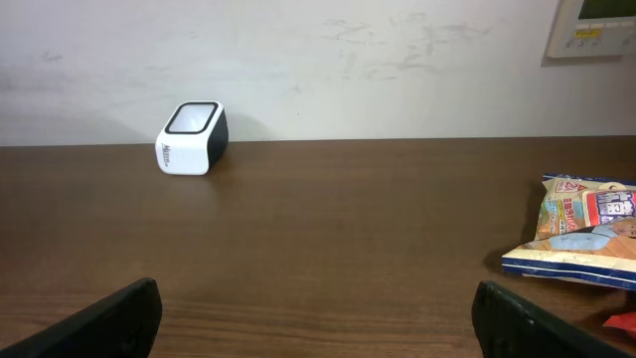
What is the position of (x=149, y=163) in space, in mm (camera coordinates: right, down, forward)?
(-300, -26, 582)

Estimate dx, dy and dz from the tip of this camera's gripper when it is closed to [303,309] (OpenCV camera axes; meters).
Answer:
(-0.010, 0.085, 0.197)

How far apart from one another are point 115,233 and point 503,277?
1.465 ft

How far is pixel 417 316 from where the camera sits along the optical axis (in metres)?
0.278

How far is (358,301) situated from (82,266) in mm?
305

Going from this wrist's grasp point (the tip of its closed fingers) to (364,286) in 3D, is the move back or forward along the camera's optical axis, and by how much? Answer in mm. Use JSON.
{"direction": "forward", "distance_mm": 216}

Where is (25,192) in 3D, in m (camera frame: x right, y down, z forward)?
(-0.465, 0.024, 0.512)

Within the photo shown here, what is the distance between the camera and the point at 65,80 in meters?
0.615

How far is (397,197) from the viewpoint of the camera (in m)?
0.443

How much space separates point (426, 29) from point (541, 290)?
16.81 inches

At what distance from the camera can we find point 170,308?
29.9cm

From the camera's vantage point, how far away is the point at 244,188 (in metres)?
0.486

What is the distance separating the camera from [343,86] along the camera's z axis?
1.928 feet

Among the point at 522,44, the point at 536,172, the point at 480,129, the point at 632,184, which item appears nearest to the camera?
the point at 632,184

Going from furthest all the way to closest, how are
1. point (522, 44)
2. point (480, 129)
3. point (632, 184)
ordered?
point (480, 129)
point (522, 44)
point (632, 184)

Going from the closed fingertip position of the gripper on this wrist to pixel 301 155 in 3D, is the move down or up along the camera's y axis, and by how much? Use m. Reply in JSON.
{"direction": "up", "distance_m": 0.074}

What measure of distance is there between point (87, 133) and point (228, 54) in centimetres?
35.6

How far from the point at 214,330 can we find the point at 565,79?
669mm

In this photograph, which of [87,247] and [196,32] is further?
[196,32]

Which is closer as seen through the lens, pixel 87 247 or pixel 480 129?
pixel 87 247

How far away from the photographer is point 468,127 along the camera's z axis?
61.0cm

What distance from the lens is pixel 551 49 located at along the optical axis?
21.11 inches

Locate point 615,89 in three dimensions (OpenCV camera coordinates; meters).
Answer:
(0.528, -0.154, 0.562)

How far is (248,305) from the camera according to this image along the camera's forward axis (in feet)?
0.977

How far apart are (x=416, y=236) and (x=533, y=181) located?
226 millimetres

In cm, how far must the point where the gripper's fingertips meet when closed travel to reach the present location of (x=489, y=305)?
4.8

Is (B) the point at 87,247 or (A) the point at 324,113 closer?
(B) the point at 87,247
